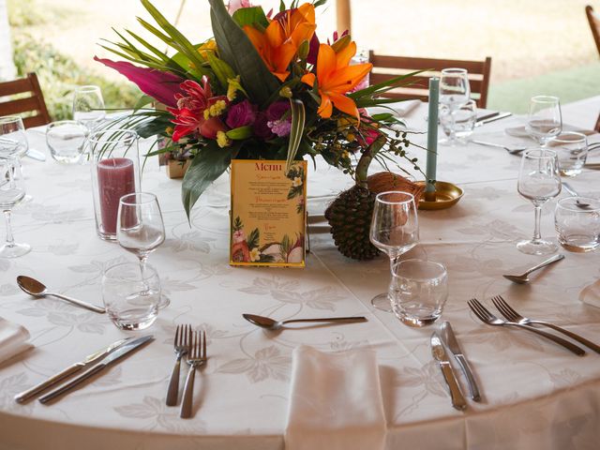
Question: How long do you think the spoon seen at (280, 323) is?
Answer: 0.18 metres

Question: Can you estimate how wide the centerpiece container seen at (112, 175) actually is?
Answer: 0.08 metres

Question: How long is the centerpiece container seen at (112, 175), measured along its longest visible side?
Answer: 0.19 metres

Question: The wine glass seen at (393, 232) length?
Answer: 0.18 metres

